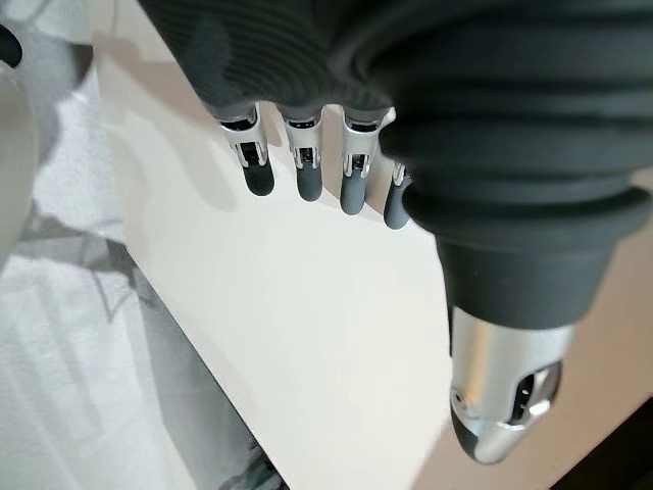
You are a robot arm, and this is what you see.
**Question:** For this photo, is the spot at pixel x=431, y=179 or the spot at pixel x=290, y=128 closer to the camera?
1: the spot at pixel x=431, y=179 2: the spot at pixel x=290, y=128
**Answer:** 1

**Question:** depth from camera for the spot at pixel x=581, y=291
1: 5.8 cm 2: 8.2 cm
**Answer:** 1

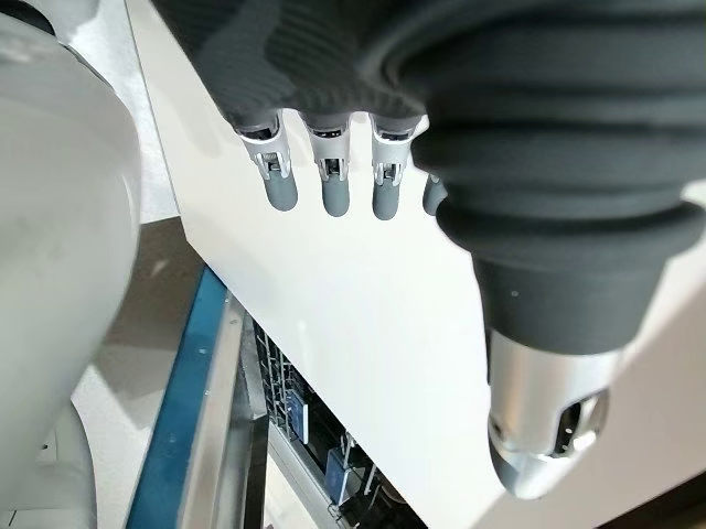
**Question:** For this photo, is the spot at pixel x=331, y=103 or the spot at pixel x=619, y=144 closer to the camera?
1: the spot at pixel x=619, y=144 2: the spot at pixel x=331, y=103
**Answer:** 1

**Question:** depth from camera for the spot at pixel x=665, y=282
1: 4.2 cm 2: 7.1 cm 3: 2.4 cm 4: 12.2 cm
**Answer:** 4

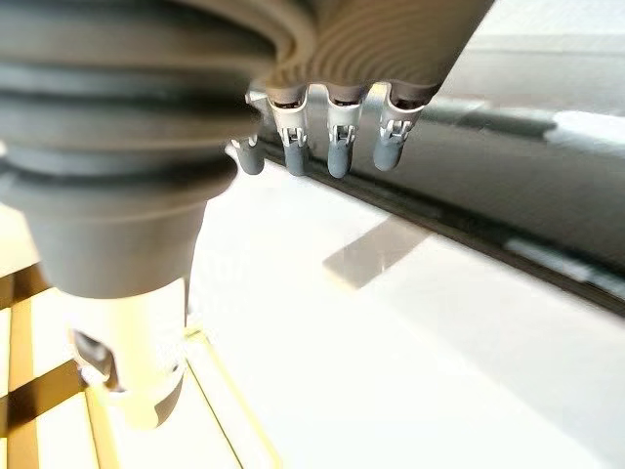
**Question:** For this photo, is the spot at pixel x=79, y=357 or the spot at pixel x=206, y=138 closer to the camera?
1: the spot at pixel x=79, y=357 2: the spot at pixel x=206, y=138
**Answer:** 2

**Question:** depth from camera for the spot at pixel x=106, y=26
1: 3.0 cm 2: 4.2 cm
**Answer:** 2

